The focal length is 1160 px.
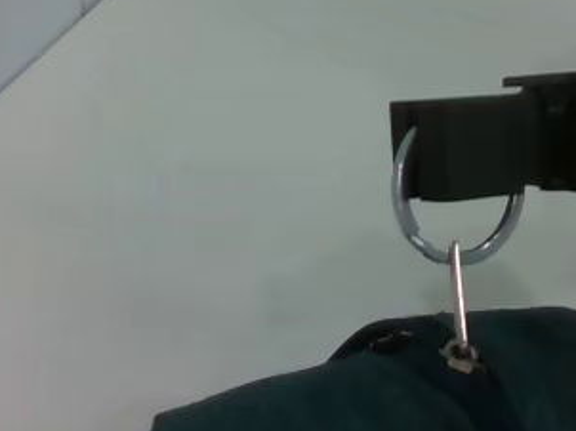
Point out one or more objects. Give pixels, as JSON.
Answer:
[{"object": "slider", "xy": [464, 351]}]

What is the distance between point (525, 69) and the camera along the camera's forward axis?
0.600m

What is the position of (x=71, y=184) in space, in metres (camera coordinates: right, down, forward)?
(-0.097, -0.014, 0.520)

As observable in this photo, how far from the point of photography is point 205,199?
52.1 centimetres

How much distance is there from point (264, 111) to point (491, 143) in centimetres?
28.2

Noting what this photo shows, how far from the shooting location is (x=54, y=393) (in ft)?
1.465

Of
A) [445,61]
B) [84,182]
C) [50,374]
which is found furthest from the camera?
[445,61]

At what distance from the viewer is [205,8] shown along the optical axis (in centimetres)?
61.4

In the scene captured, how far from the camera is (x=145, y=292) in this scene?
1.581 ft

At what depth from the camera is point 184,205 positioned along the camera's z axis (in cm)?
51.7

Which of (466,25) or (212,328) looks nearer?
(212,328)

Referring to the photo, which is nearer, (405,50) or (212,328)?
(212,328)

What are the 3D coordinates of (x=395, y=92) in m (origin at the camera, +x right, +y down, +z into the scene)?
(0.054, -0.062, 0.581)

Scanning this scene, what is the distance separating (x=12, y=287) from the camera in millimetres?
479

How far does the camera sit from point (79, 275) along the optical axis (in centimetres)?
48.5

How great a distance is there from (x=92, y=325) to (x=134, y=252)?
0.041 metres

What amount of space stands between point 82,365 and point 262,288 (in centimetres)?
8.0

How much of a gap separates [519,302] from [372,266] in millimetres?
63
